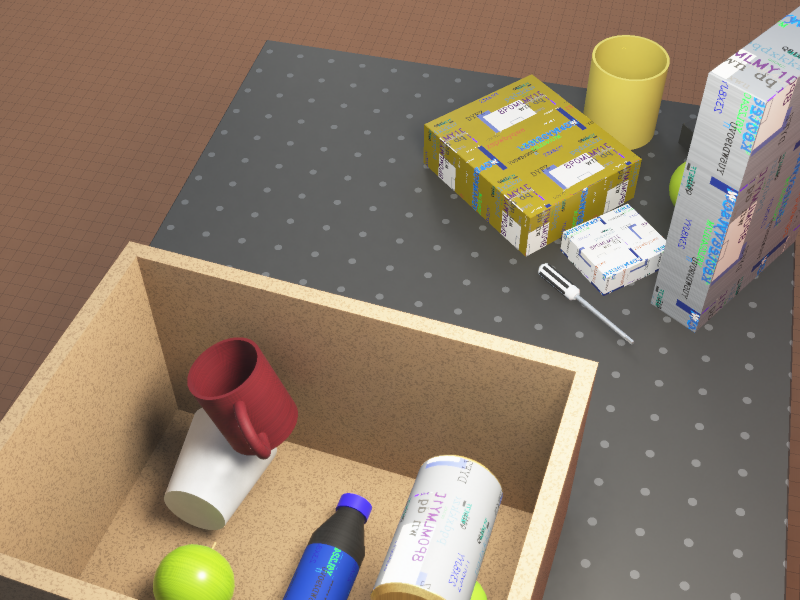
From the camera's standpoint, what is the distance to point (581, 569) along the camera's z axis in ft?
3.122

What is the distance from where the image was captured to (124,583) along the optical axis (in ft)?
3.091

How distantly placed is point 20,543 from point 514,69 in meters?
1.834

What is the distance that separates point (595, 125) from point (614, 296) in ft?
0.719

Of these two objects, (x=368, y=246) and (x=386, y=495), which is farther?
(x=368, y=246)

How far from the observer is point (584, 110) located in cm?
132.9

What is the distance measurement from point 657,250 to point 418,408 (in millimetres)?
383

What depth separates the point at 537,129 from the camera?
1252 millimetres

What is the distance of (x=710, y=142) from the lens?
97.1cm

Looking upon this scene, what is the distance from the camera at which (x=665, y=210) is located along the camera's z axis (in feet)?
4.097

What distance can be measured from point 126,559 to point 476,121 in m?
0.626

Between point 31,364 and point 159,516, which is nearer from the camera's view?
point 159,516

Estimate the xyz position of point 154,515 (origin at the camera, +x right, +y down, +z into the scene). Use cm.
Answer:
(-22.3, 19.6, 98.6)

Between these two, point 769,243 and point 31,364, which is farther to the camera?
point 31,364

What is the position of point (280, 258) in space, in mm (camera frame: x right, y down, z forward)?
(-132, -46, 1202)

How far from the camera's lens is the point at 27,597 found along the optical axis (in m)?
0.726

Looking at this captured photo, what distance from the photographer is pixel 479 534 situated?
2.530ft
